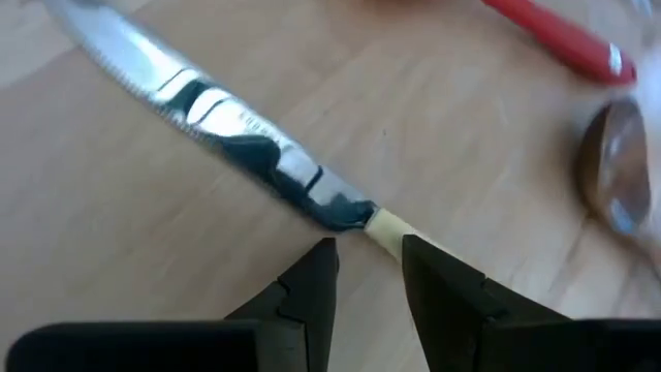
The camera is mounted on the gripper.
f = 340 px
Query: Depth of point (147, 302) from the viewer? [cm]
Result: 7.1
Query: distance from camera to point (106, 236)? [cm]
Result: 6.8
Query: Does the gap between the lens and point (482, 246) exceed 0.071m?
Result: yes
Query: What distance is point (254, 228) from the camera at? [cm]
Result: 7.9
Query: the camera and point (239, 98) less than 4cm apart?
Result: no
